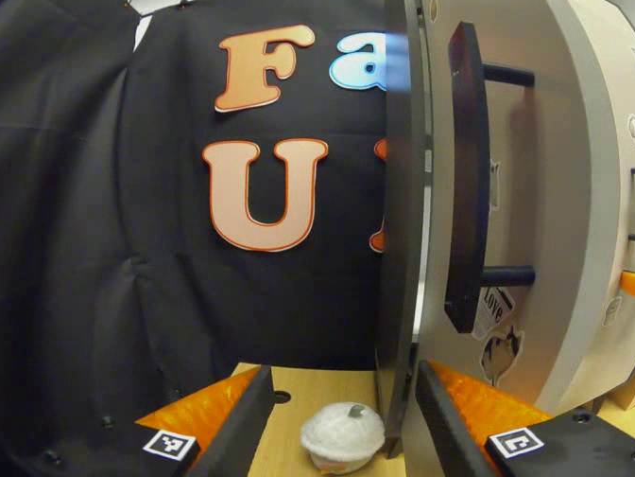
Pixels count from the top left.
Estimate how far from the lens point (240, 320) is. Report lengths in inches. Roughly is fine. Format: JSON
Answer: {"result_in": 34}
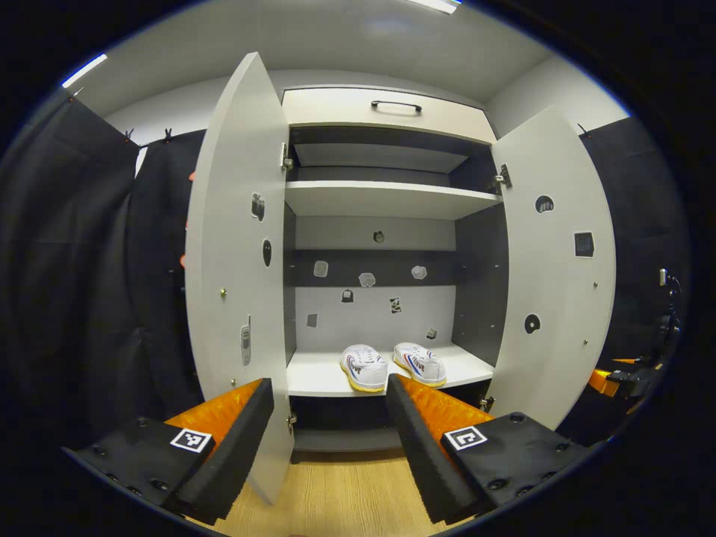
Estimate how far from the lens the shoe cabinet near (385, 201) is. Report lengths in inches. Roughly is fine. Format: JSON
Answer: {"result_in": 21}
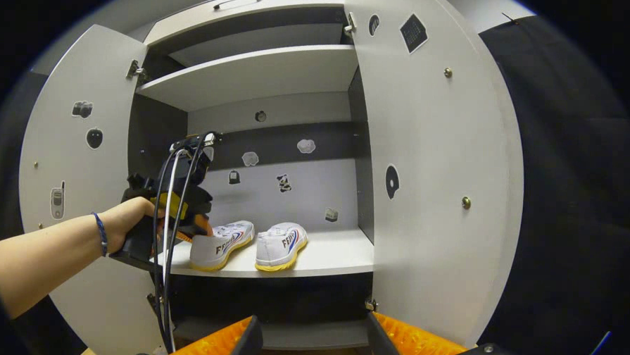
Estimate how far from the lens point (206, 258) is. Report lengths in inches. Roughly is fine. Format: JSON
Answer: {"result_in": 13}
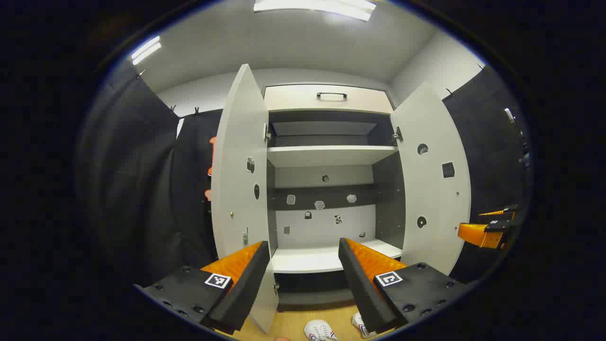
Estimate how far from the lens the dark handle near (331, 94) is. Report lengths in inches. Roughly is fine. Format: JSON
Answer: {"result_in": 21}
